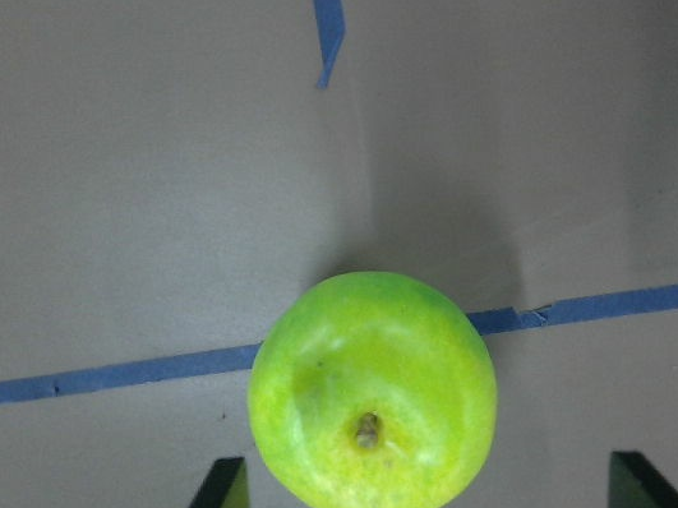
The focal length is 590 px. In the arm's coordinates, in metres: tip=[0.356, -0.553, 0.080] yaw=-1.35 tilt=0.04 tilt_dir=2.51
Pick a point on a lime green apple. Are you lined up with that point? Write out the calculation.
Lime green apple: at (373, 388)
Where the gripper would land: (421, 437)
Offset right in the picture ≈ -0.014 m
Offset up in the picture ≈ 0.014 m
Picture right, in the arm's axes = (cos(yaw), sin(yaw)) = (cos(-1.35), sin(-1.35)) = (0.219, -0.976)
Picture up, in the arm's axes = (-sin(yaw), cos(yaw)) = (0.976, 0.219)
Move = offset right × picture right + offset up × picture up = -0.014 × (0.219, -0.976) + 0.014 × (0.976, 0.219) = (0.011, 0.017) m
New position = tip + move = (0.356, -0.553) + (0.011, 0.017) = (0.367, -0.536) m
Length of the move = √(0.011² + 0.017²) = 0.02025 m
Lined up (within 0.02 m)? 0.02025 ≥ 0.02, so no
